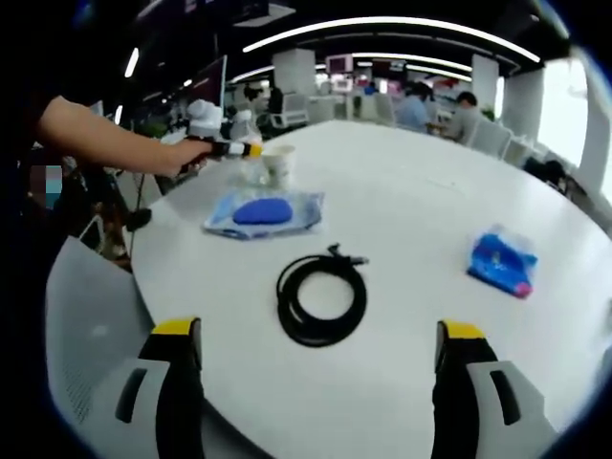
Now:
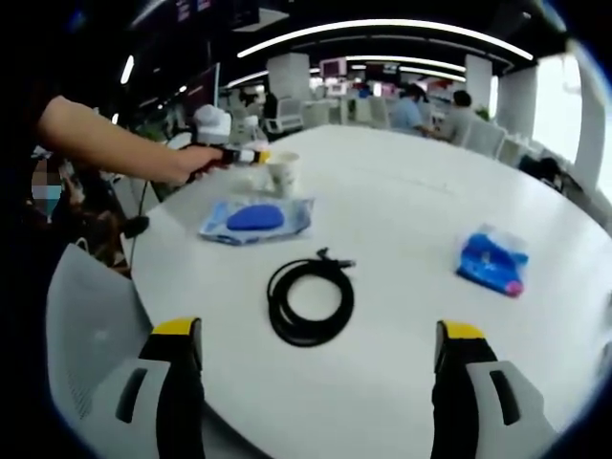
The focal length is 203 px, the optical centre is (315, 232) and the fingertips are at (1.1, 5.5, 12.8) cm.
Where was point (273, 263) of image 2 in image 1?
[283, 258]
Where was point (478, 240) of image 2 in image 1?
[489, 240]
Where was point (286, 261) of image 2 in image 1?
[296, 257]
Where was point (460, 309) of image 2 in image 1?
[470, 309]
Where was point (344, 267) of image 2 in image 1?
[357, 264]
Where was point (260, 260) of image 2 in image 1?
[269, 255]
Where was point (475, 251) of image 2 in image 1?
[486, 252]
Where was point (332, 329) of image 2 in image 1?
[344, 329]
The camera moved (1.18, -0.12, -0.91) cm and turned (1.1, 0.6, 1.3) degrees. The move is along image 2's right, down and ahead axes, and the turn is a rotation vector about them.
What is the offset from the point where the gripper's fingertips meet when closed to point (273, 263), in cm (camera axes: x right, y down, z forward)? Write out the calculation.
Same point in image 1: (283, 258)
Lens distortion: small
Without the rotation = (283, 258) rotated by (-1.1, -0.6, -1.3) degrees = (281, 263)
Shift in x = 281 - 273 = 8 px, too small to triangulate
Depth ≈ 28.6 cm
Right of the camera = (x - centre x) × depth / focal length = (273 - 315) × 28.6 / 203 = -5.9 cm
Down from the camera = (y - centre y) × depth / focal length = (263 - 232) × 28.6 / 203 = 4.4 cm
Offset = (right, down, depth) - fingertips = (-5.9, 4.4, 28.6) - (1.1, 5.5, 12.8) = (-7.0, -1.1, 15.8) cm
Would the fingertips close on that exact spot? no
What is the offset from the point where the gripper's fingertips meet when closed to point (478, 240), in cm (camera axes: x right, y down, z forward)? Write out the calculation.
Same point in image 1: (489, 240)
Lens distortion: too large to triangulate
Depth ≈ 22.5 cm
Right of the camera ≈ 23.8 cm
Down from the camera ≈ 1.2 cm
Offset = (right, down, depth) - fingertips = (23.8, 1.2, 22.5) - (1.1, 5.5, 12.8) = (22.7, -4.3, 9.7) cm
Would the fingertips close on that exact spot? no
